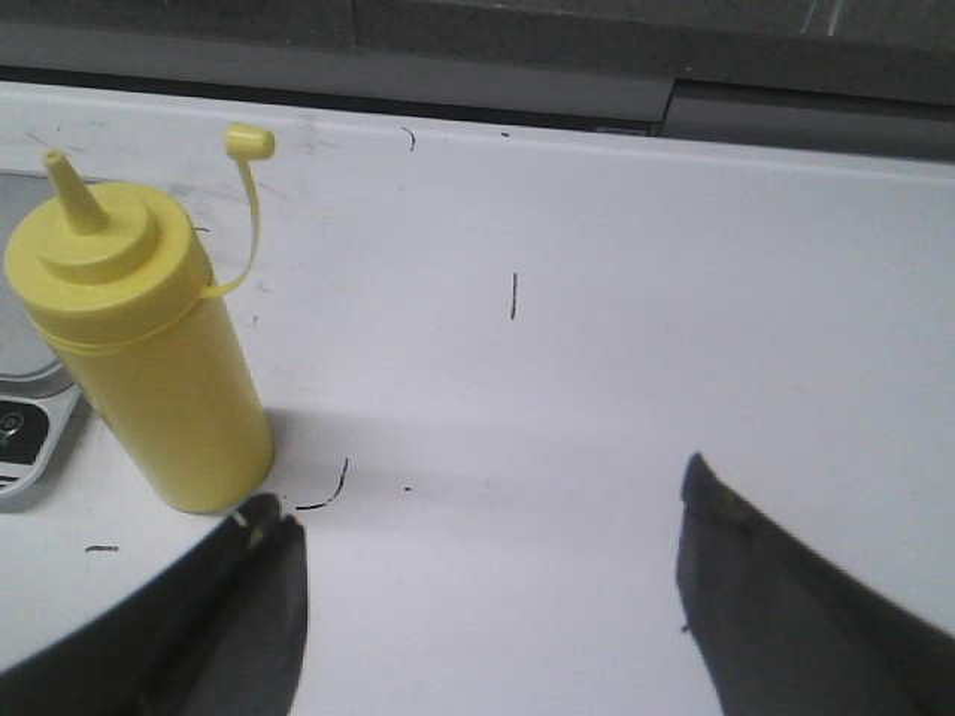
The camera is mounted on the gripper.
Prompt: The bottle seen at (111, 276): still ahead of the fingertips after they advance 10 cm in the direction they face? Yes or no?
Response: Yes.

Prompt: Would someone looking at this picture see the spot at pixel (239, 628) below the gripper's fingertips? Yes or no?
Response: Yes.

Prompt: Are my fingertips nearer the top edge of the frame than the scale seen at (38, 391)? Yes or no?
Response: No.

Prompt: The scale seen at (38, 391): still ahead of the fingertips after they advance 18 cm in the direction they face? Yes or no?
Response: Yes.

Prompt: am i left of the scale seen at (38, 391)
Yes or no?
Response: No.

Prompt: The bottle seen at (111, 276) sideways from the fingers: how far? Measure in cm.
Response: left by 12

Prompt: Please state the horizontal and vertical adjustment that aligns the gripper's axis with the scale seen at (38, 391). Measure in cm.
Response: left by 22 and down by 8

